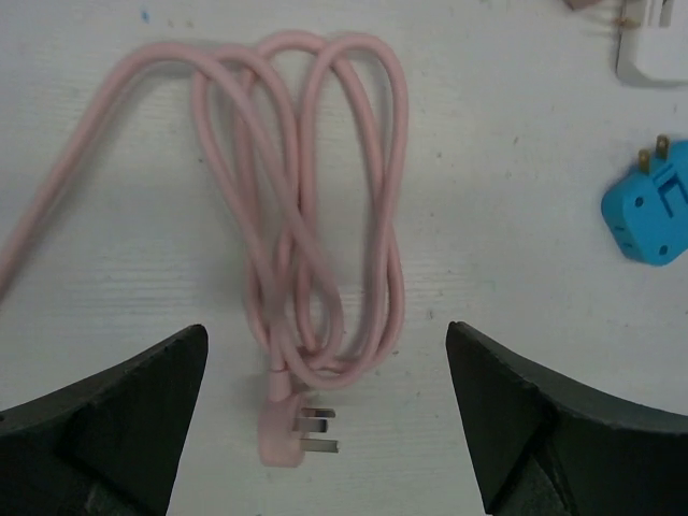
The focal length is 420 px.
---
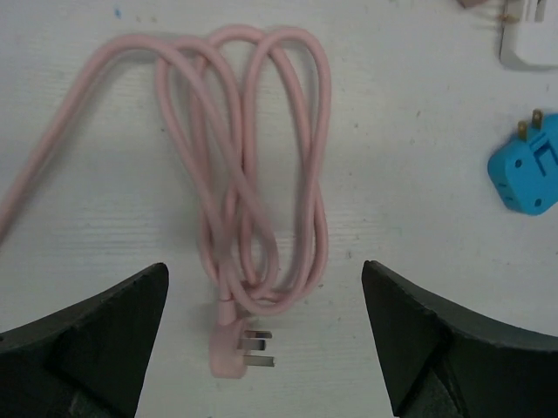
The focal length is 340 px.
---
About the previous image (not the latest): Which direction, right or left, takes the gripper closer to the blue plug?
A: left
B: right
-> B
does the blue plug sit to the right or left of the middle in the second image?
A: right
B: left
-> A
